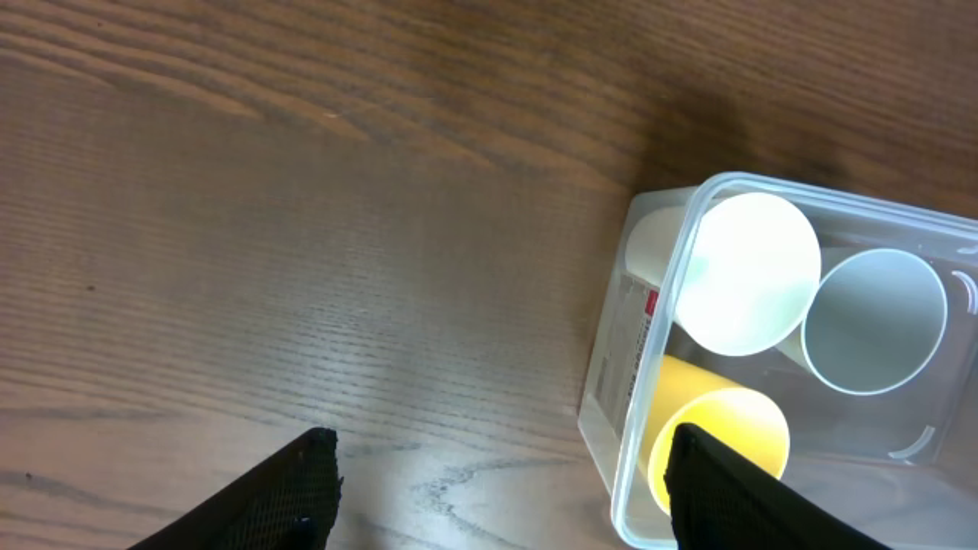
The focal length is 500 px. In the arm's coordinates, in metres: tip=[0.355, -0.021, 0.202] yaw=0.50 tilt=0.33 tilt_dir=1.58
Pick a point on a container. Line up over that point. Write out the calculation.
Container: at (884, 448)
Spot straight below the gripper: (435, 275)
Error right in the picture ≈ 0.336 m
Error up in the picture ≈ -0.139 m
Picture right, in the arm's axes = (cos(yaw), sin(yaw)) = (cos(0.50), sin(0.50)) = (0.878, 0.479)
Picture up, in the arm's axes = (-sin(yaw), cos(yaw)) = (-0.479, 0.878)
Move = error right × picture right + error up × picture up = 0.336 × (0.878, 0.479) + (-0.139) × (-0.479, 0.878) = (0.362, 0.039) m
Target = tip + move = (0.355, -0.021) + (0.362, 0.039) = (0.717, 0.018) m
Distance to move = √(0.362² + 0.039²) = 0.364 m
Lined up before moving (within 0.02 m)? 0.364 ≥ 0.02, so no
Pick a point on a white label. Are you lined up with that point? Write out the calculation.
White label: at (633, 300)
Spot straight below the gripper: (435, 275)
Error right in the picture ≈ 0.117 m
Error up in the picture ≈ -0.014 m
Picture right, in the arm's axes = (cos(yaw), sin(yaw)) = (cos(0.50), sin(0.50)) = (0.878, 0.479)
Picture up, in the arm's axes = (-sin(yaw), cos(yaw)) = (-0.479, 0.878)
Move = error right × picture right + error up × picture up = 0.117 × (0.878, 0.479) + (-0.014) × (-0.479, 0.878) = (0.109, 0.044) m
Target = tip + move = (0.355, -0.021) + (0.109, 0.044) = (0.464, 0.023) m
Distance to move = √(0.109² + 0.044²) = 0.118 m
Lined up (within 0.02 m)? 0.118 ≥ 0.02, so no
